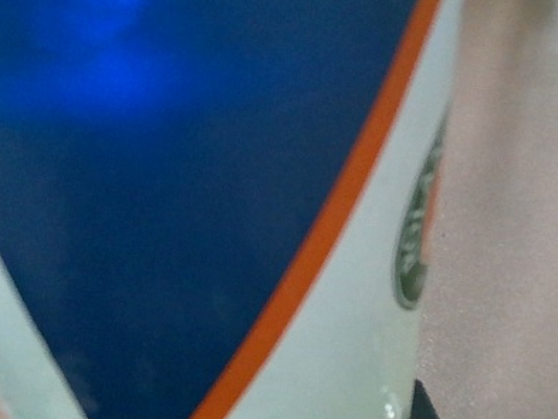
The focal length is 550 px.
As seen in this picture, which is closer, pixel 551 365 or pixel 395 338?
pixel 395 338

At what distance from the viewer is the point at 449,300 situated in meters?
0.202

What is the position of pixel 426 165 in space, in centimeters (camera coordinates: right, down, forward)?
(2.0, -0.6, 7.4)

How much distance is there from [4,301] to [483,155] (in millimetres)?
237

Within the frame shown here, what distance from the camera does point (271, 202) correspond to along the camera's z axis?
6.1cm

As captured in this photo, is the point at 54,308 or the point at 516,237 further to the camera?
the point at 516,237

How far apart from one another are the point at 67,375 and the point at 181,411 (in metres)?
0.015

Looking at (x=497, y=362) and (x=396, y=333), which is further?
(x=497, y=362)

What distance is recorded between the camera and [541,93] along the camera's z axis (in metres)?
0.293

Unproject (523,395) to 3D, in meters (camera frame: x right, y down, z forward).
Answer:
(0.078, 0.060, 0.173)

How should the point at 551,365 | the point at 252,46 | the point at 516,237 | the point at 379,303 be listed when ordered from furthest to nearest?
the point at 516,237 → the point at 551,365 → the point at 379,303 → the point at 252,46

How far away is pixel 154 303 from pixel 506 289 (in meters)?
0.172

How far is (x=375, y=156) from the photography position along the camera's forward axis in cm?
6.4

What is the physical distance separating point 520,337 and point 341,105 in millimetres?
160

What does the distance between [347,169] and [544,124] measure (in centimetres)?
24.8

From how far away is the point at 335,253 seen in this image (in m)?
0.067

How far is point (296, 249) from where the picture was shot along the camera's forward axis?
0.212 feet

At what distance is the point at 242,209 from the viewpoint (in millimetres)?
60

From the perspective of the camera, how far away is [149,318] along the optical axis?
6.5 cm

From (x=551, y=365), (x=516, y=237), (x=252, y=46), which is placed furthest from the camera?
(x=516, y=237)

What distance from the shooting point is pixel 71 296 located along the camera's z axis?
63 mm

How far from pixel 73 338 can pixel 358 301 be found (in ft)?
0.119

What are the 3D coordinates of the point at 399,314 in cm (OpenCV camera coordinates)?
(1.8, 1.6, 8.4)
